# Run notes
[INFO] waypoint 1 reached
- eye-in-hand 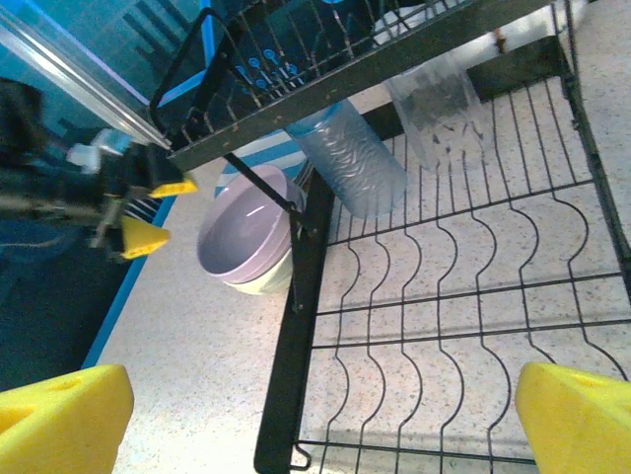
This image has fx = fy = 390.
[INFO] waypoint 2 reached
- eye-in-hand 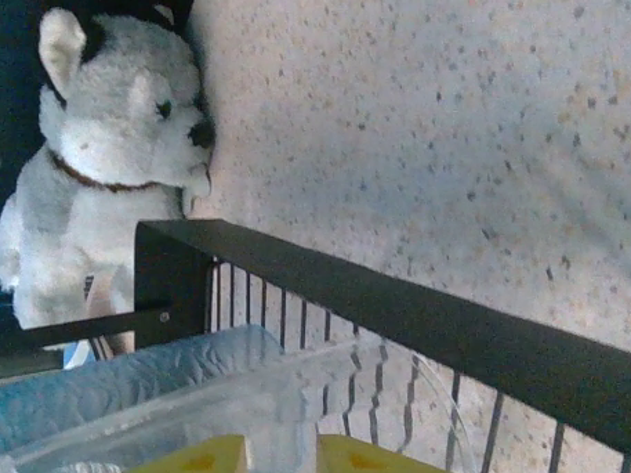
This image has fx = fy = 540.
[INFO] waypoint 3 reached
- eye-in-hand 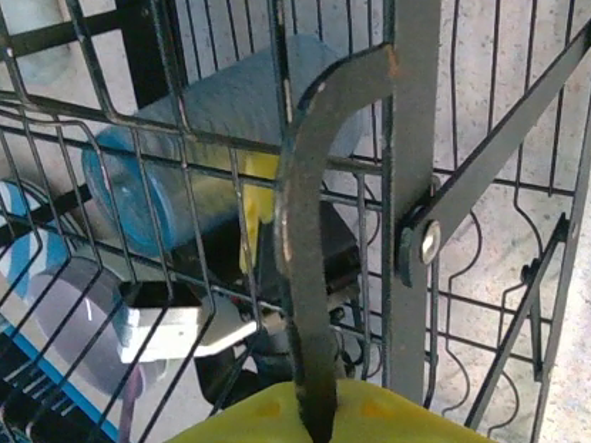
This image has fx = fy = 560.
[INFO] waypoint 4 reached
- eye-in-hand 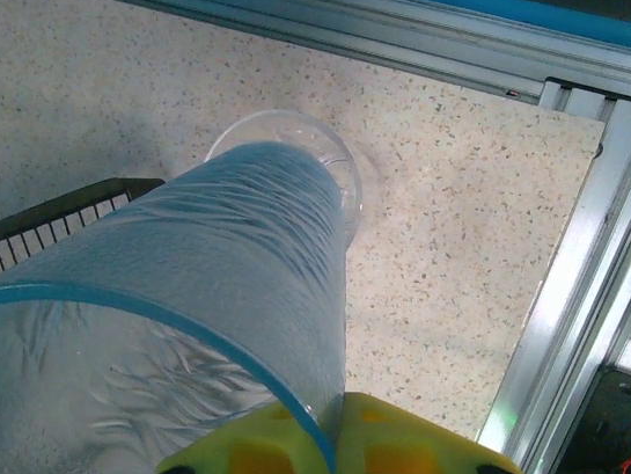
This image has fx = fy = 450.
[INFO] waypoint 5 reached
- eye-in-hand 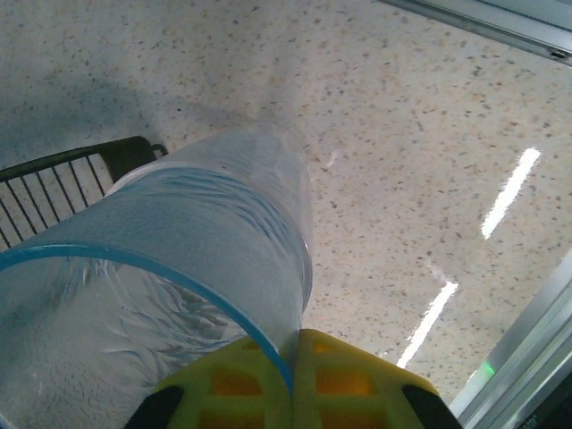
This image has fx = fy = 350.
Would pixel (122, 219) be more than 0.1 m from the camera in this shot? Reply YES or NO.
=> NO.
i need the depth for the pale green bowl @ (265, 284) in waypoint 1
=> The camera is 0.451 m from the pale green bowl @ (265, 284) in waypoint 1.
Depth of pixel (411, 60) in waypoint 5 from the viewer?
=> Roughly 0.212 m from the viewpoint.
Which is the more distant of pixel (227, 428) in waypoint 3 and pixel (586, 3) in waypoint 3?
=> I'd go with pixel (586, 3) in waypoint 3.
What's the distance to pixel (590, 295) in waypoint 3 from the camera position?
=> Around 0.340 m.
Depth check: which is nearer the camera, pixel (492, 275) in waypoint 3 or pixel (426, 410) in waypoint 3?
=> Should be pixel (426, 410) in waypoint 3.
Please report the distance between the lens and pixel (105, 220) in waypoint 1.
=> Maybe 0.390 m.
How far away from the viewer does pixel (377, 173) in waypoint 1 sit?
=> It's 0.418 m away.
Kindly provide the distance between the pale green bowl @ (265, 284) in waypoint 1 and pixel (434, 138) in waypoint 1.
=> Around 0.245 m.
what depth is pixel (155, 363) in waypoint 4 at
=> Maybe 0.126 m.
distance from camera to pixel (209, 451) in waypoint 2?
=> Maybe 0.080 m.
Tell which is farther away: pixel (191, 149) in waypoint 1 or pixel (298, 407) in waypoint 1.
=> It would be pixel (298, 407) in waypoint 1.
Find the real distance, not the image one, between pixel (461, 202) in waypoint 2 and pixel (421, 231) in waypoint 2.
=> My estimate is 0.022 m.
